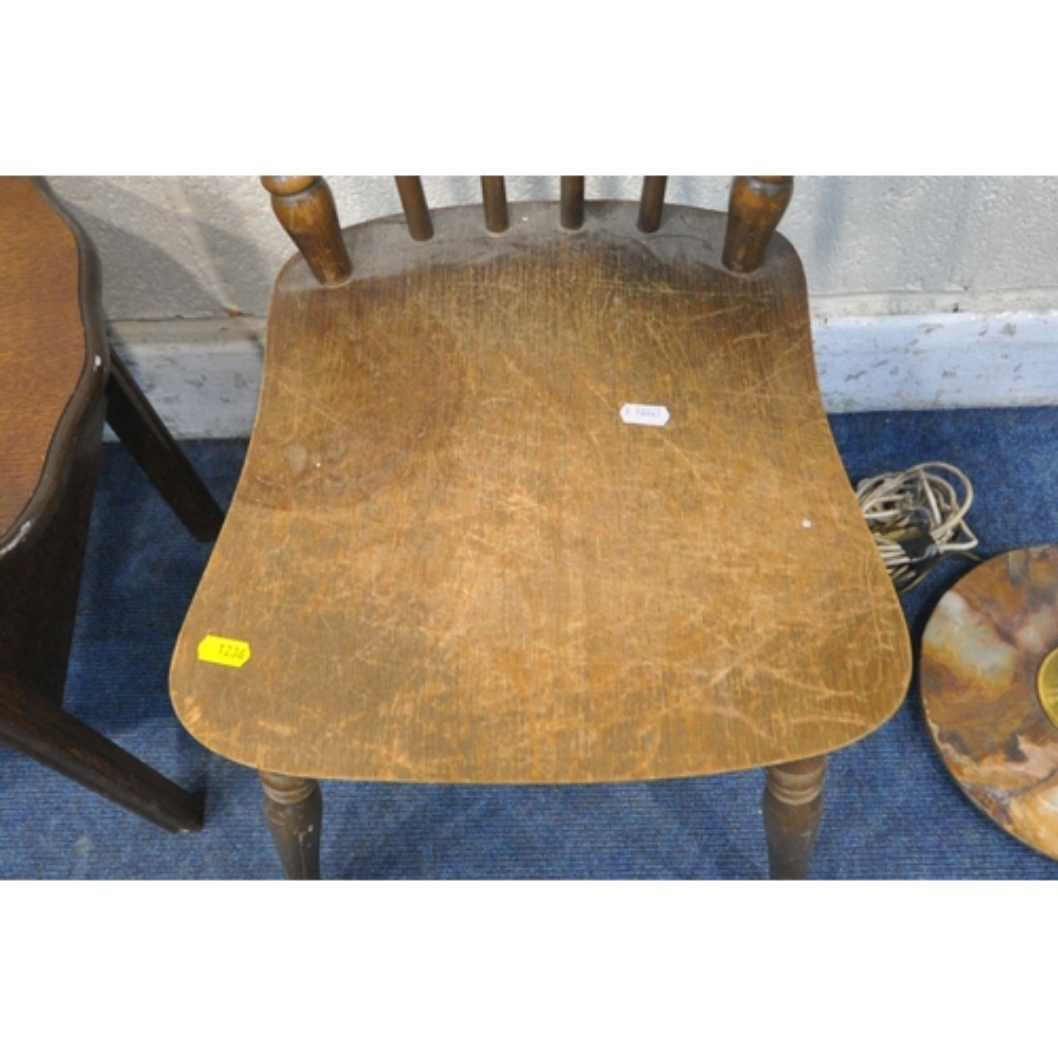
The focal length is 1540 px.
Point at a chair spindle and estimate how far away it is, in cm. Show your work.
Pixel: (312, 225)
Edges: (284, 176), (343, 282)
Apparent size = √((343 − 284)² + (282 − 176)²) = 121 px
True size ≈ 7.3 cm
Distance from the camera = focal length × true size ÷ apparent size = 1540 × 7.3 ÷ 121 = 92.9 cm
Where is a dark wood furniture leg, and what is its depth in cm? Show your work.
Pixel: (159, 453)
Edges: (111, 350), (214, 538)
Apparent size = √((214 − 111)² + (538 − 350)²) = 214 px
True size ≈ 16.2 cm
Distance from the camera = focal length × true size ÷ apparent size = 1540 × 16.2 ÷ 214 = 116.6 cm
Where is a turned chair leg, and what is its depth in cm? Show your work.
Pixel: (792, 815)
Edges: (786, 879), (798, 760)
Apparent size = √((798 − 786)² + (879 − 760)²) = 120 px
True size ≈ 7.0 cm
Distance from the camera = focal length × true size ÷ apparent size = 1540 × 7.0 ÷ 120 = 89.8 cm
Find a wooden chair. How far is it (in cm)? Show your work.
Pixel: (540, 513)
Edges: (223, 538), (851, 494)
Apparent size = √((851 − 223)² + (538 − 494)²) = 630 px
True size ≈ 36.2 cm
Distance from the camera = focal length × true size ÷ apparent size = 1540 × 36.2 ÷ 630 = 88.5 cm
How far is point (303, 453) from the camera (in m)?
0.91
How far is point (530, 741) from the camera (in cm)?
81.3
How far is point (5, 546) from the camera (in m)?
0.83
